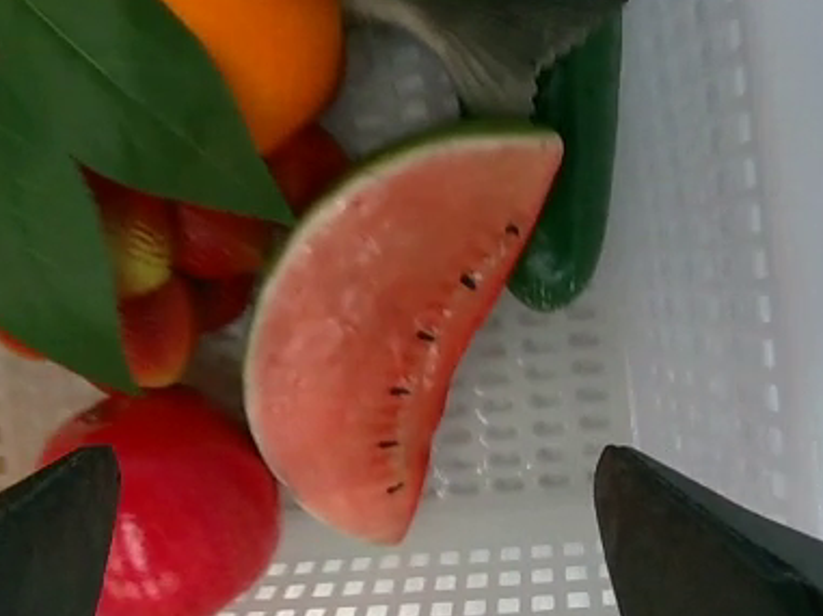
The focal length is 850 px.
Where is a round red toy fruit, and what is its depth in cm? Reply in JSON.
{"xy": [197, 521], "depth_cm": 24.8}
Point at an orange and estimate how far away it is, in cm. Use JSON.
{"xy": [260, 11], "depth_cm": 19.6}
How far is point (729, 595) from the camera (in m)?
0.098
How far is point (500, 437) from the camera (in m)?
0.295
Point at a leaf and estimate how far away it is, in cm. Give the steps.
Position in the image: (130, 94)
Opposite edges: (57, 138), (186, 30)
Size in pixels = √((186 - 57)² + (138 - 30)²) = 168 px
True size ≈ 3.9 cm
Depth = focal length · true size / size in pixels = 850 · 3.9 / 168 = 19.7 cm
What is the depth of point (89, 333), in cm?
21.0
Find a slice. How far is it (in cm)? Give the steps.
Position in the image: (376, 299)
Opposite edges: (279, 261), (468, 340)
Size in pixels = √((468 - 279)² + (340 - 261)²) = 205 px
True size ≈ 6.2 cm
Depth = focal length · true size / size in pixels = 850 · 6.2 / 205 = 25.7 cm
